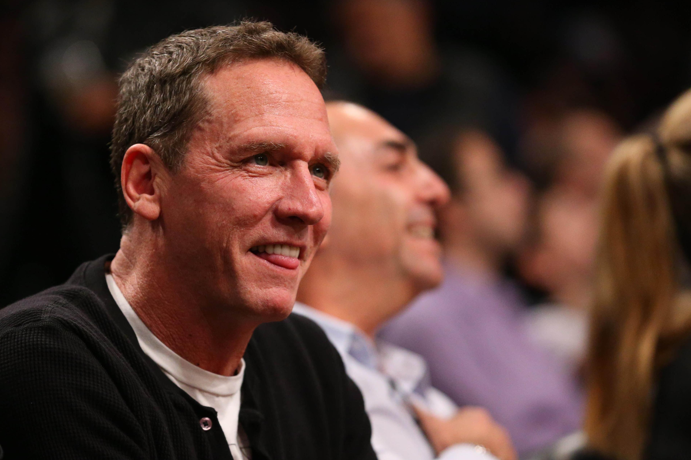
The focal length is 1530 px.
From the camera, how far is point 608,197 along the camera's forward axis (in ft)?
16.7

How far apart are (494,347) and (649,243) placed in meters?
1.78

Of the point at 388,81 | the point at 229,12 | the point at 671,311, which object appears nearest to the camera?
the point at 671,311

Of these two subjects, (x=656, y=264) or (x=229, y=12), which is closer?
(x=656, y=264)

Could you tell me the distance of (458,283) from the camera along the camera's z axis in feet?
22.4

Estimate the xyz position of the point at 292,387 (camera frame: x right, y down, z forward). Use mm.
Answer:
(-101, 302, 2932)

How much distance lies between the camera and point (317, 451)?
288 centimetres

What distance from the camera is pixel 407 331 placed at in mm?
6031

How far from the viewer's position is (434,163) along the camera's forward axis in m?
7.40

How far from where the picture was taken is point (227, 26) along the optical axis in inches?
107

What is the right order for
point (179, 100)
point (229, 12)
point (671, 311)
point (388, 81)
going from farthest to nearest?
point (388, 81)
point (229, 12)
point (671, 311)
point (179, 100)

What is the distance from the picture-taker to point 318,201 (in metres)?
2.59

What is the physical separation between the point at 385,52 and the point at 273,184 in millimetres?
6670

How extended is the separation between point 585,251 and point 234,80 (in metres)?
6.81

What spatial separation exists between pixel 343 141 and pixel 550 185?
526 cm

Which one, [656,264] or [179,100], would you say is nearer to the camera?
[179,100]

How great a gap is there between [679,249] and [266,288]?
105 inches

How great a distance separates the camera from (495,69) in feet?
35.0

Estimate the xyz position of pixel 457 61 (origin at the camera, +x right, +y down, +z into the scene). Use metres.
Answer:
(0.74, -1.10, 10.03)

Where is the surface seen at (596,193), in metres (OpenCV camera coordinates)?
(1.54, -0.22, 9.44)

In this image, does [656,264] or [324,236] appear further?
[656,264]

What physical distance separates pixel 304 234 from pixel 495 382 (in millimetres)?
3790

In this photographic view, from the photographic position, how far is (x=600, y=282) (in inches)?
204
